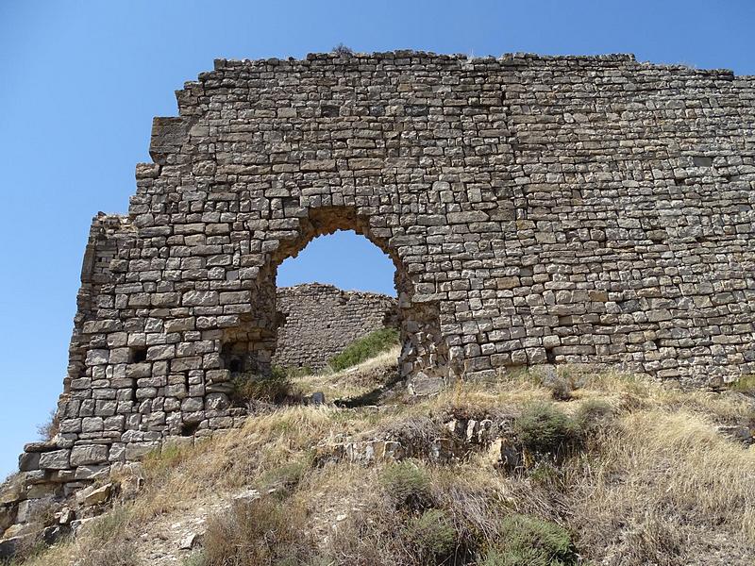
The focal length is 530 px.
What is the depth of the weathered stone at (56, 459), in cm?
626.2
